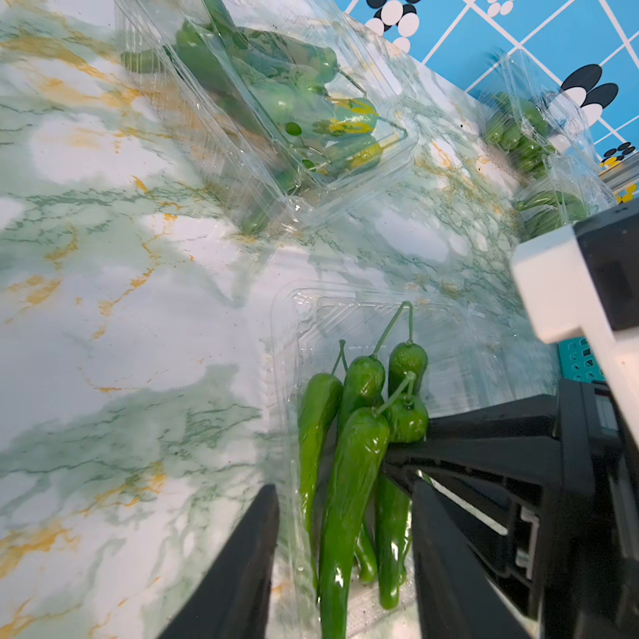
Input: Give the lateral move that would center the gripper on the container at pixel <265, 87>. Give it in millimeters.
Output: Left by 40 mm
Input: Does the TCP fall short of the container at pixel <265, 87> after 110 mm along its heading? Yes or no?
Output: Yes
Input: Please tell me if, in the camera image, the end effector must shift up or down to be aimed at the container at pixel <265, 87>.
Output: Up
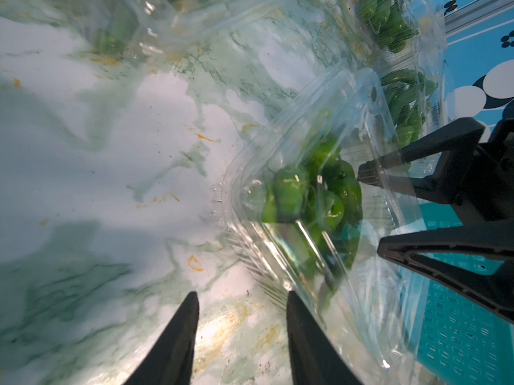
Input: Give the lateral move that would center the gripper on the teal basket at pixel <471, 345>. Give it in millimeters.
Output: Right by 268 mm
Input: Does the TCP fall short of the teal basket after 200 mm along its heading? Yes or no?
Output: No
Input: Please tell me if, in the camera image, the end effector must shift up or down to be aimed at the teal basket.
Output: Down
